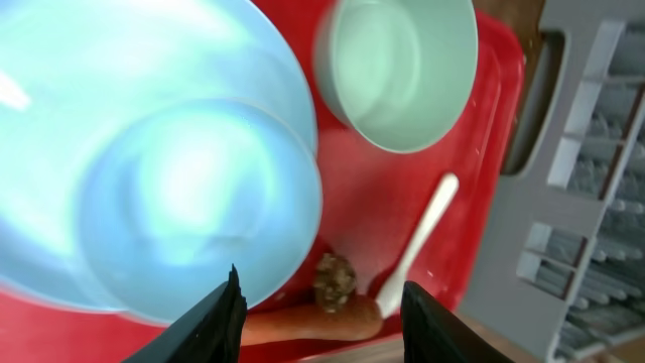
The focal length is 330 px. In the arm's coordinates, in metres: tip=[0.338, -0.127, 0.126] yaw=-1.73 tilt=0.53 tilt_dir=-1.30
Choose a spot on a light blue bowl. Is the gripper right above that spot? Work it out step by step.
Light blue bowl: pixel (200, 197)
Going straight down, the gripper lands at: (222, 189)
Gap right in the picture: about -0.015 m
Gap up in the picture: about -0.003 m
Picture right, in the arm's axes = (cos(yaw), sin(yaw)) = (cos(-1.73), sin(-1.73)) = (-0.159, -0.987)
Picture up, in the arm's axes = (-sin(yaw), cos(yaw)) = (0.987, -0.159)
Move = gap right * picture right + gap up * picture up = -0.015 * (-0.159, -0.987) + (-0.003) * (0.987, -0.159) = (-0.001, 0.015) m
Goal = tip + move = (0.338, -0.127) + (-0.001, 0.015) = (0.337, -0.112) m
Distance to move = sqrt((-0.001)^2 + 0.015^2) = 0.015 m
Lined up (within 0.02 m)? 0.015 < 0.02, so yes
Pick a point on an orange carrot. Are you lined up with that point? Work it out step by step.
Orange carrot: pixel (303, 322)
Going straight down, the gripper lands at: (222, 189)
Gap right in the picture: about 0.051 m
Gap up in the picture: about -0.107 m
Picture right, in the arm's axes = (cos(yaw), sin(yaw)) = (cos(-1.73), sin(-1.73)) = (-0.159, -0.987)
Picture up, in the arm's axes = (-sin(yaw), cos(yaw)) = (0.987, -0.159)
Move = gap right * picture right + gap up * picture up = 0.051 * (-0.159, -0.987) + (-0.107) * (0.987, -0.159) = (-0.114, -0.033) m
Goal = tip + move = (0.338, -0.127) + (-0.114, -0.033) = (0.224, -0.160) m
Distance to move = sqrt((-0.114)^2 + (-0.033)^2) = 0.119 m
Lined up (within 0.02 m)? 0.119 >= 0.02, so no
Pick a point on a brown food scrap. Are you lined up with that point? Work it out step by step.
Brown food scrap: pixel (335, 282)
Going straight down, the gripper lands at: (222, 189)
Gap right in the picture: about 0.078 m
Gap up in the picture: about -0.081 m
Picture right, in the arm's axes = (cos(yaw), sin(yaw)) = (cos(-1.73), sin(-1.73)) = (-0.159, -0.987)
Picture up, in the arm's axes = (-sin(yaw), cos(yaw)) = (0.987, -0.159)
Move = gap right * picture right + gap up * picture up = 0.078 * (-0.159, -0.987) + (-0.081) * (0.987, -0.159) = (-0.092, -0.064) m
Goal = tip + move = (0.338, -0.127) + (-0.092, -0.064) = (0.246, -0.191) m
Distance to move = sqrt((-0.092)^2 + (-0.064)^2) = 0.112 m
Lined up (within 0.02 m)? 0.112 >= 0.02, so no
